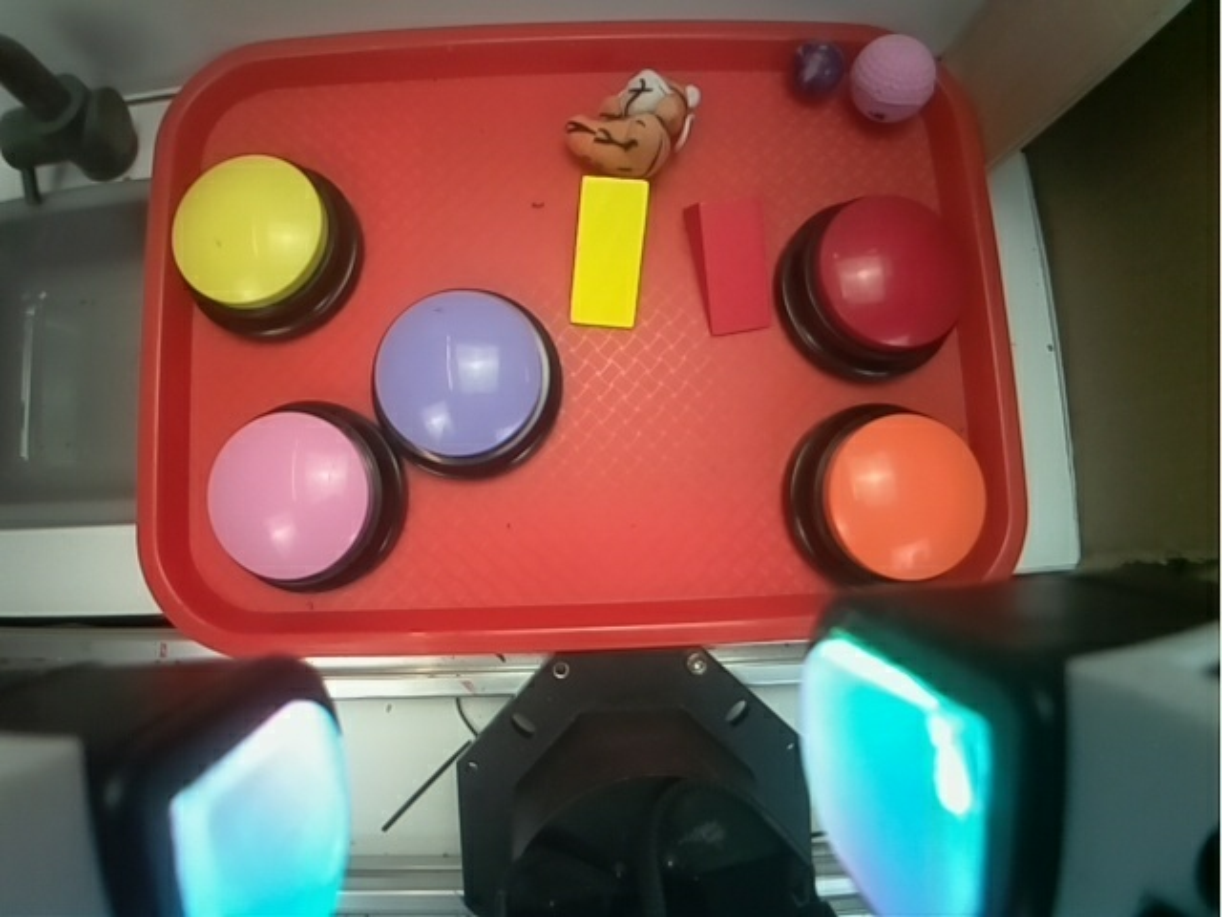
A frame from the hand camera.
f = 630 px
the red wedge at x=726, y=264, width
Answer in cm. 3.2 cm.
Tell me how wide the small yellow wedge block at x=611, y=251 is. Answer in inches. 1.2 in.
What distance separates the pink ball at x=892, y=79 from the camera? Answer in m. 0.280 m.
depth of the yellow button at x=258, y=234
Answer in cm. 27.6 cm.
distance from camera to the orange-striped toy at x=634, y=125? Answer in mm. 280 mm.
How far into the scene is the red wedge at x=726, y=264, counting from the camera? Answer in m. 0.291 m.
